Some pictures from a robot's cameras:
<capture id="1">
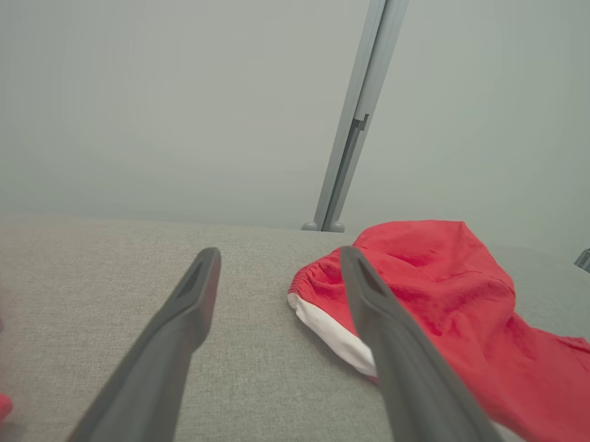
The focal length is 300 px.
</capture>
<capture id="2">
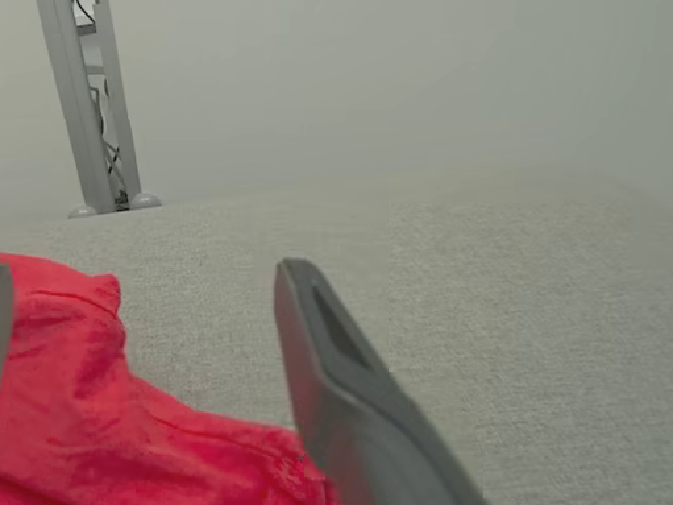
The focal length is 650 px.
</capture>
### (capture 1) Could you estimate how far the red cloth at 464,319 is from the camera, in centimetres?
24.9 centimetres

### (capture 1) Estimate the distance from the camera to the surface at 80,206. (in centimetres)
57.6 centimetres

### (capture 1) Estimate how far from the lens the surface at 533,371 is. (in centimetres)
23.0 centimetres

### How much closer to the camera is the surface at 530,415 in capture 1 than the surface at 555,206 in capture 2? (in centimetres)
23.7 centimetres

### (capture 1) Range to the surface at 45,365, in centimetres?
16.9 centimetres

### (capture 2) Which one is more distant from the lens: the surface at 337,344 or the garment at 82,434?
The garment at 82,434

